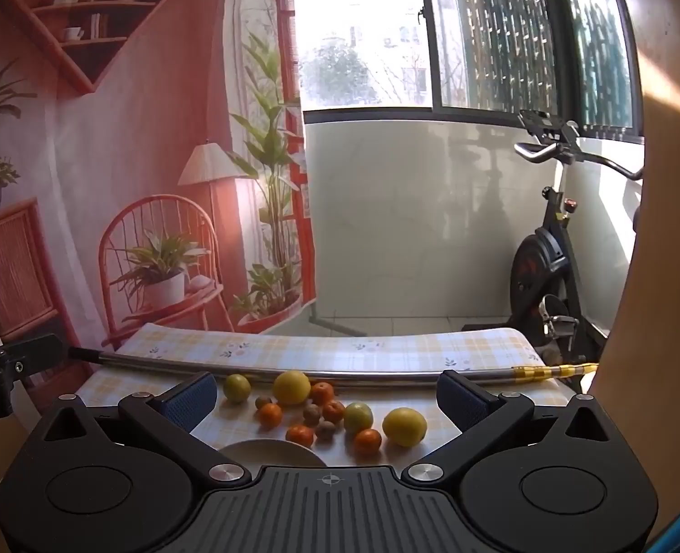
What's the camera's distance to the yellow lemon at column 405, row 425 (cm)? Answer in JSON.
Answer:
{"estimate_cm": 41.6}
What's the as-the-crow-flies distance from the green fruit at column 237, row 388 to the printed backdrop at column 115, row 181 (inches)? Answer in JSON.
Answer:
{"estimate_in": 25.6}
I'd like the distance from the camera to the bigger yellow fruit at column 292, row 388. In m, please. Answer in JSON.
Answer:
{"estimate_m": 0.507}
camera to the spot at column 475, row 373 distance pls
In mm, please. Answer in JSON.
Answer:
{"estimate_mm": 527}
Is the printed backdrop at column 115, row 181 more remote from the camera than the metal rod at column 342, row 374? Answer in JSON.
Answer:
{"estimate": true}
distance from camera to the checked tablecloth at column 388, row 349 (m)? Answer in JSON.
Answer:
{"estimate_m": 0.668}
